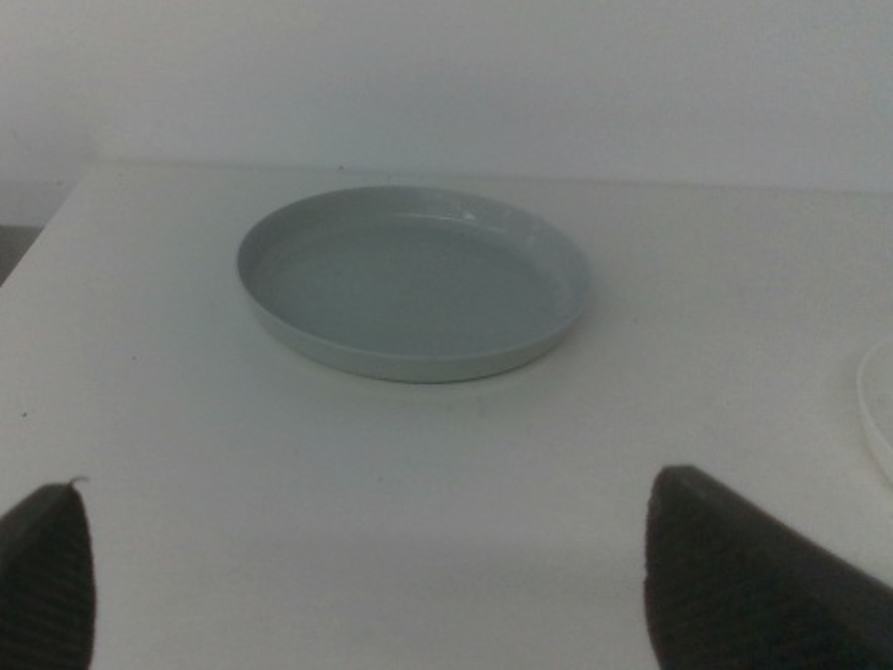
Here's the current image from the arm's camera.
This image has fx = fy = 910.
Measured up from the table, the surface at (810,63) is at 8.3 cm.
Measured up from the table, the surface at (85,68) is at 6.0 cm.
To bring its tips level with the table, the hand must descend 15.6 cm.
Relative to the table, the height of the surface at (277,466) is 0.0 cm.
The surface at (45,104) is 3.5 cm above the table.
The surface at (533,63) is 7.6 cm above the table.
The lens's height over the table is 24.3 cm.
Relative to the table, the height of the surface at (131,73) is 5.8 cm.
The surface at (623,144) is 2.5 cm above the table.
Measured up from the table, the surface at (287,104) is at 4.2 cm.
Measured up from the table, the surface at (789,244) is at 0.0 cm.
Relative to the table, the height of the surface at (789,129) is 4.0 cm.
